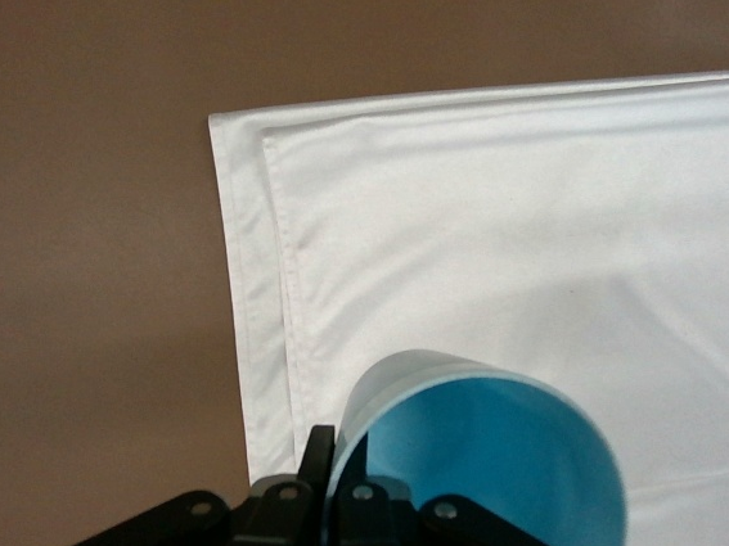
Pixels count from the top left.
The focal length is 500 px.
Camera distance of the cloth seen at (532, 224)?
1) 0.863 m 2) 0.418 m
2
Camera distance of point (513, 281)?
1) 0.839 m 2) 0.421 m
2
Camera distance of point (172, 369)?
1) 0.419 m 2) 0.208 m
1
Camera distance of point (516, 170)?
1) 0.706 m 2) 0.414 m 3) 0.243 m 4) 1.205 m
2
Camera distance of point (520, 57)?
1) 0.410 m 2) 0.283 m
1
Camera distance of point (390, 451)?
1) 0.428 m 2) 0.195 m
2
